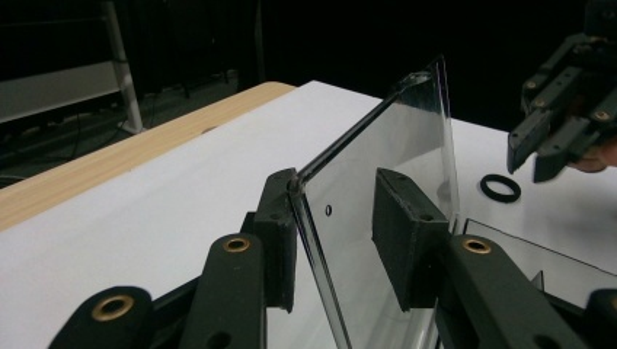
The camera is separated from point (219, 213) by 295 millimeters.
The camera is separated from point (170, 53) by 2005 millimeters.
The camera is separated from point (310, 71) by 1201 millimeters.
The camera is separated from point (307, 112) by 498 millimeters.
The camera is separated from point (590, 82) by 217 millimeters.
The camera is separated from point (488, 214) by 326 millimeters.
